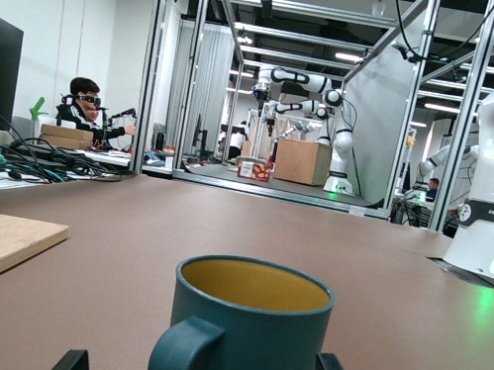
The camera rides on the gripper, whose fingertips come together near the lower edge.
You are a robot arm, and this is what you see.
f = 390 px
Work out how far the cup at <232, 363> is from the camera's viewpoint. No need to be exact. 0.16 meters
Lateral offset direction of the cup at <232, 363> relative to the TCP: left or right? Right
